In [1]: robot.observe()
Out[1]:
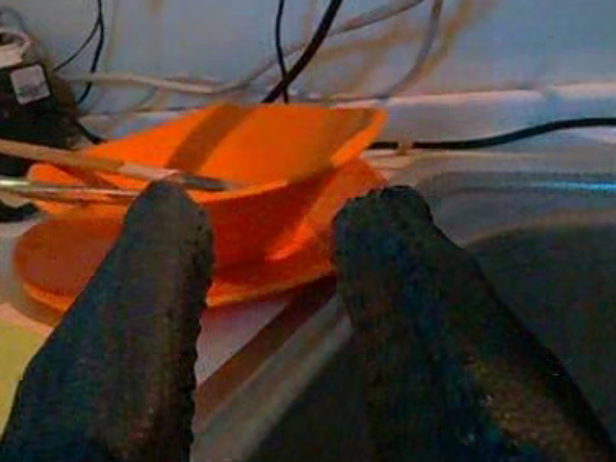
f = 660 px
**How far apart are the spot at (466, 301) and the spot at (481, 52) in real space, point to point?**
414 mm

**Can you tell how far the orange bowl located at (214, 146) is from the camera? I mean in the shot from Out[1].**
446 mm

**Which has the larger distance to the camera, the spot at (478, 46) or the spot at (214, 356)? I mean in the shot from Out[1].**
The spot at (478, 46)

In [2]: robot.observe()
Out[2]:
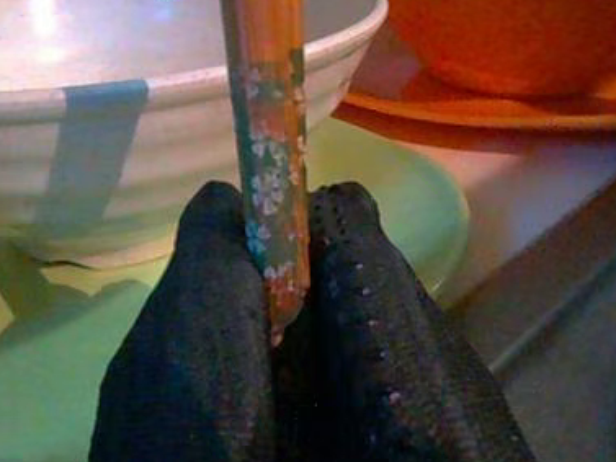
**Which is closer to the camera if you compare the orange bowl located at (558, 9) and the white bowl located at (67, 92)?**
The white bowl

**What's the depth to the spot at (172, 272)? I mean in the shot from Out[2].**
74 mm

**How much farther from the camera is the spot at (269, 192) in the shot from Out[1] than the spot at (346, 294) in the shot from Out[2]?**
220 mm

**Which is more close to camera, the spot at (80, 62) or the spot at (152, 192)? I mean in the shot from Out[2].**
The spot at (152, 192)

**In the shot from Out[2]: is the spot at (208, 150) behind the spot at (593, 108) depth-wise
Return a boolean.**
False

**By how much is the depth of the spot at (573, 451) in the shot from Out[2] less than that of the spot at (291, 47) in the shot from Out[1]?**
355 mm

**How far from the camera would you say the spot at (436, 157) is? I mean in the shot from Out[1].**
467 mm

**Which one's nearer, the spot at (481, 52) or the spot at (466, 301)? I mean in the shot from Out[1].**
The spot at (466, 301)

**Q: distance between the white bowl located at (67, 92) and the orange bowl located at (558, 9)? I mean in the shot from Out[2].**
182 mm

